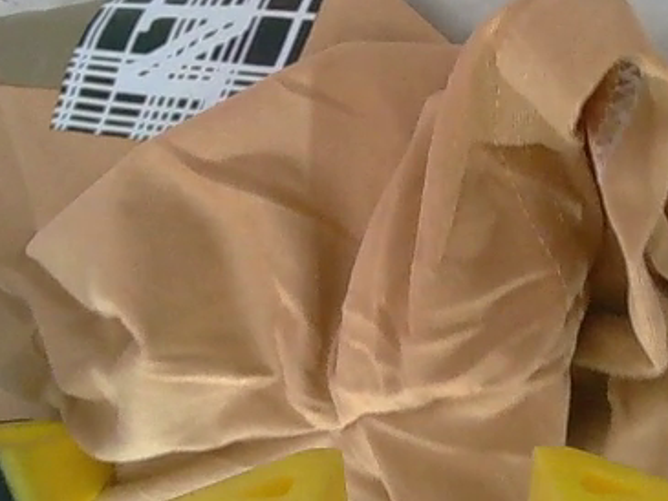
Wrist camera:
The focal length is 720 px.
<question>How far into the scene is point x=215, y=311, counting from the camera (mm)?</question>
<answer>The camera is 186 millimetres from point x=215, y=311.</answer>
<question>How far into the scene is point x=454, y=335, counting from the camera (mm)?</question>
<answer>The camera is 132 millimetres from point x=454, y=335.</answer>
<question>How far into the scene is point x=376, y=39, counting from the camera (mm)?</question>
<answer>The camera is 175 millimetres from point x=376, y=39.</answer>
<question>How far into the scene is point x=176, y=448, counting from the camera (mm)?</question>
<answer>The camera is 207 millimetres from point x=176, y=448.</answer>
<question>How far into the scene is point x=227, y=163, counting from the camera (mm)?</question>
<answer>The camera is 179 millimetres from point x=227, y=163.</answer>
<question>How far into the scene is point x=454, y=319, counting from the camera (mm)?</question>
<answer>The camera is 131 millimetres from point x=454, y=319.</answer>
